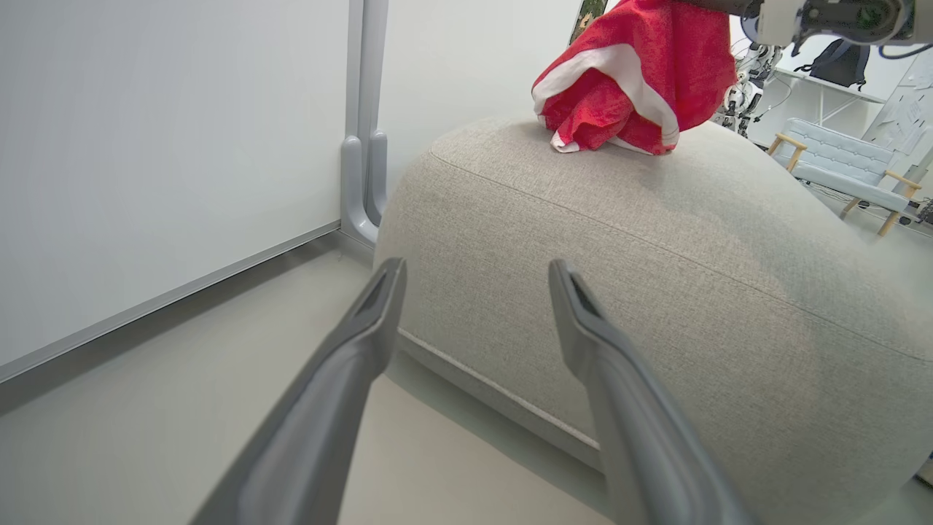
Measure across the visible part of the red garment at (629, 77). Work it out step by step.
True size: about 17.9 cm
Edge pixels: (539, 77), (735, 77)
Apparent size = 735 - 539 = 196 px
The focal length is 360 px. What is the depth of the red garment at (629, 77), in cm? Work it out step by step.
Distance = focal length * true size / apparent size = 360 * 17.9 / 196 = 32.9 cm
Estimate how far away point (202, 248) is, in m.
0.454
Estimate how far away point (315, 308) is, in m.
0.571
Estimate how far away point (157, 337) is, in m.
0.465
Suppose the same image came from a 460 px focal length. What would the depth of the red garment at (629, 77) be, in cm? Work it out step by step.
Distance = focal length * true size / apparent size = 460 * 17.9 / 196 = 42.0 cm
